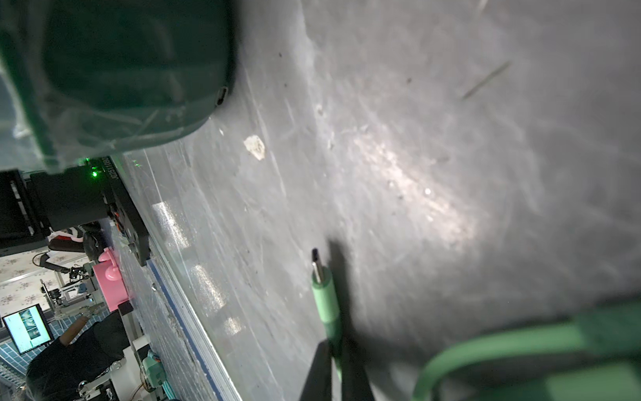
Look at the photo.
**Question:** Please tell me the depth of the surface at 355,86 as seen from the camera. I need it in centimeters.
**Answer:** 6.2cm

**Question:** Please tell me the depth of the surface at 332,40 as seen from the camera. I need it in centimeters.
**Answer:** 6.3cm

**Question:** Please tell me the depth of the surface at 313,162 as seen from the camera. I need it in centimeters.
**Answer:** 7.9cm

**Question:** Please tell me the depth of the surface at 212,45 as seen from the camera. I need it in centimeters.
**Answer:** 8.1cm

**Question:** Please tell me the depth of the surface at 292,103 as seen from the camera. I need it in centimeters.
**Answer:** 7.8cm

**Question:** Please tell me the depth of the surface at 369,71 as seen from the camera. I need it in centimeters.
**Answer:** 5.8cm

